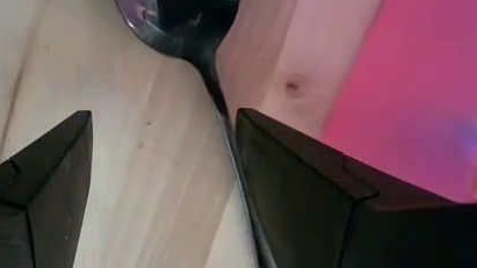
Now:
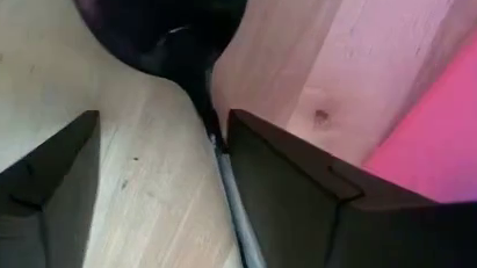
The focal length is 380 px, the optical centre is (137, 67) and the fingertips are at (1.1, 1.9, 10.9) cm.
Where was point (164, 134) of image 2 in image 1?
[173, 103]
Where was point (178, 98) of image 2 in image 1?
[181, 75]
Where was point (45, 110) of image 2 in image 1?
[80, 89]
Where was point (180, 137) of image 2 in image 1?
[186, 105]
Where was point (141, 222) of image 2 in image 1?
[154, 176]
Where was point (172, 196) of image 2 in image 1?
[179, 154]
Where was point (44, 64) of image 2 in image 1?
[80, 53]
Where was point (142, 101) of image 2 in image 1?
[152, 79]
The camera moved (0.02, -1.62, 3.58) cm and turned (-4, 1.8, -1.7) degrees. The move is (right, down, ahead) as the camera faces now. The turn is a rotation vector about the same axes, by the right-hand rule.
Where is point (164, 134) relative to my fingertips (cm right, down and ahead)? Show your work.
Match in image 1: (173, 103)
Lens distortion: small
With the camera's turn undone = (173, 103) rotated by (4, -1.8, 1.7) degrees = (160, 77)
Parallax in y = 77 − 134 = -57 px
Pixels from centre = 77 − 67 = 10 px
Depth = (focal length × move down − pixels from centre × move ahead) ÷ parallax = (380 × (-1.62) − 10 × 3.58) ÷ (-57) = (-615.6 − 35.8) ÷ (-57) = -651.4 ÷ (-57) = 11.4 cm
Right of the camera = (x − centre x) × depth ÷ focal length = (164 − 137) × 11.4 ÷ 380 = 0.8 cm
Down from the camera = (y − centre y) × depth ÷ focal length = (134 − 67) × 11.4 ÷ 380 = 2.0 cm
Offset = (right, down, depth) − fingertips = (0.8, 2.0, 11.4) − (1.1, 1.9, 10.9) = (-0.3, 0.1, 0.5) cm
Would closing now pinch that exact spot? yes
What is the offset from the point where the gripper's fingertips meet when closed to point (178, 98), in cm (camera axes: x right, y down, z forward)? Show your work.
Match in image 1: (181, 75)
Lens distortion: small
With the camera's turn undone = (181, 75) rotated by (4, -1.8, 1.7) degrees = (169, 50)
Parallax in y = 50 − 98 = -48 px
Pixels from centre = 50 − 67 = -17 px
Depth = (focal length × move down − pixels from centre × move ahead) ÷ parallax = (380 × (-1.62) − (-17) × 3.58) ÷ (-48) = (-615.6 − (-60.86)) ÷ (-48) = -554.74 ÷ (-48) = 11.6 cm
Right of the camera = (x − centre x) × depth ÷ focal length = (178 − 137) × 11.6 ÷ 380 = 1.3 cm
Down from the camera = (y − centre y) × depth ÷ focal length = (98 − 67) × 11.6 ÷ 380 = 0.9 cm
Offset = (right, down, depth) − fingertips = (1.3, 0.9, 11.6) − (1.1, 1.9, 10.9) = (0.2, -1.0, 0.7) cm
Would closing now pinch that exact spot? maybe
